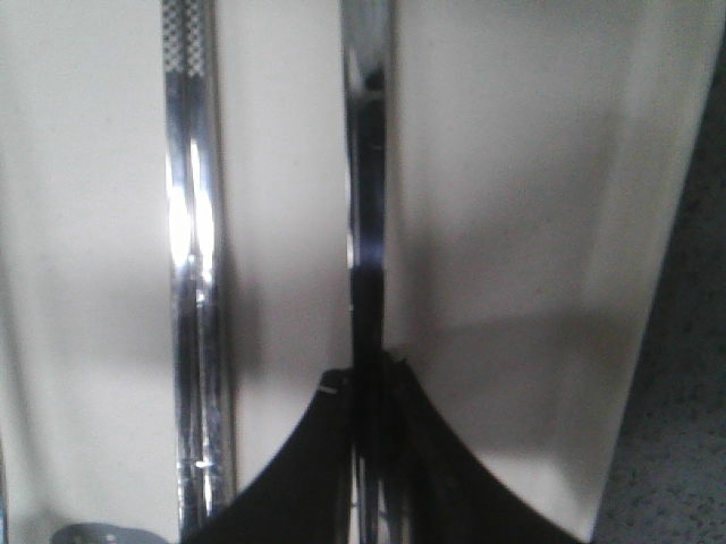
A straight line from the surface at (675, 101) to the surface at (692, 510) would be 9.9 centimeters long.
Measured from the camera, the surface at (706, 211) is 11.4 centimeters away.
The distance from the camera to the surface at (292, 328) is 12.4 centimeters.
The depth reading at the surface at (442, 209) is 11.4 centimeters.
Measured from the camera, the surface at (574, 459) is 13.2 centimeters away.
